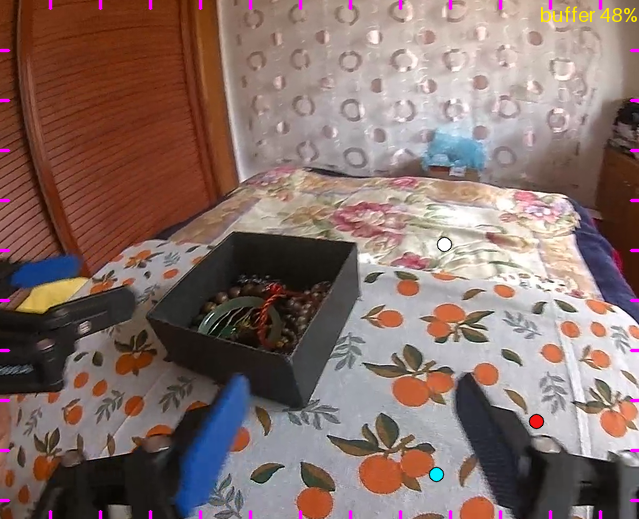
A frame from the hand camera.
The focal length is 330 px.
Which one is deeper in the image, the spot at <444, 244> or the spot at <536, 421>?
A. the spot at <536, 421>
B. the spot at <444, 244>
B
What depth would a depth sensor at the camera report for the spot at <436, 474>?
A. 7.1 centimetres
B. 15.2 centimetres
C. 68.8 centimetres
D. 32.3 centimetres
B
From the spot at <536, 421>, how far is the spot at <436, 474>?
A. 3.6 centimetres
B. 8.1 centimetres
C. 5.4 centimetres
B
